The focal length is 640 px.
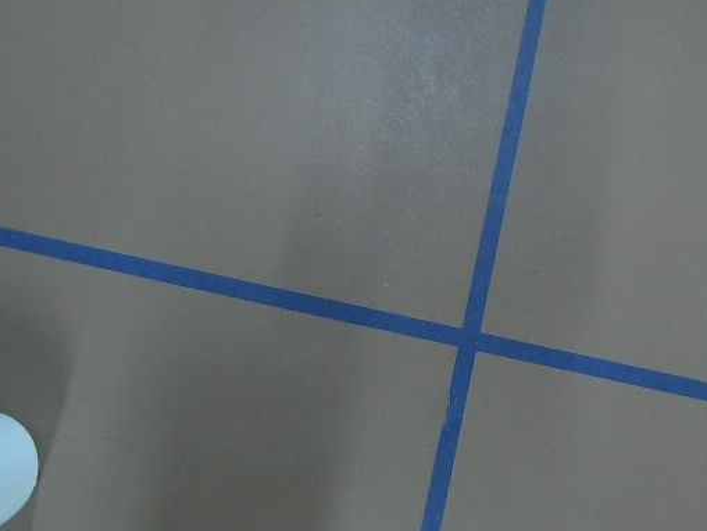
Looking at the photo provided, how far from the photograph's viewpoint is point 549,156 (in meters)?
0.357

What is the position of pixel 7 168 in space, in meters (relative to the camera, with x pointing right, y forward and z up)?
(-0.188, 0.359, 0.052)

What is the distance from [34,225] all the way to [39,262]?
0.020 m

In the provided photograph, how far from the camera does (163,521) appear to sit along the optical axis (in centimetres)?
33.1

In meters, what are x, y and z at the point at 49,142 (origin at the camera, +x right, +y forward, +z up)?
(-0.166, 0.361, 0.067)

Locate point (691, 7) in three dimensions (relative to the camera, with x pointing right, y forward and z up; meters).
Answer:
(0.199, 0.369, 0.152)

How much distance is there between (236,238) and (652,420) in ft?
0.804

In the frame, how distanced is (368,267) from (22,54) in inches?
8.94

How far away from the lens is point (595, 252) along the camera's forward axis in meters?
0.349

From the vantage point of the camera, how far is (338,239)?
1.154 ft

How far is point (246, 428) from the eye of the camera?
13.30 inches

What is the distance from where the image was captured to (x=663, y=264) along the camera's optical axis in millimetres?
348

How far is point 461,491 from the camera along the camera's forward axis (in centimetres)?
33.2

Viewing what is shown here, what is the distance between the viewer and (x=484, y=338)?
343mm

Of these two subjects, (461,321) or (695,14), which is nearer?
(461,321)

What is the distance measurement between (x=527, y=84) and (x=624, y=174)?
0.247ft

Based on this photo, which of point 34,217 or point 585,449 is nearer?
point 585,449

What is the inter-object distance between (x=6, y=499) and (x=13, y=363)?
0.247 ft

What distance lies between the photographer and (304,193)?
1.167 feet

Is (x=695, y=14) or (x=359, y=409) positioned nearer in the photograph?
(x=359, y=409)

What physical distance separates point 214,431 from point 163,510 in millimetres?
47
